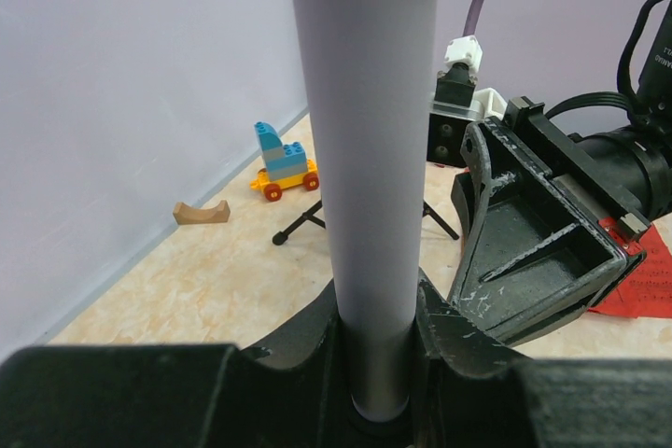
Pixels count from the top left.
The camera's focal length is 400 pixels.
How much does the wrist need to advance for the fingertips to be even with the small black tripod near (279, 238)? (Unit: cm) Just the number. 27.3
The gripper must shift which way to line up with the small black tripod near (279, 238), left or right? left
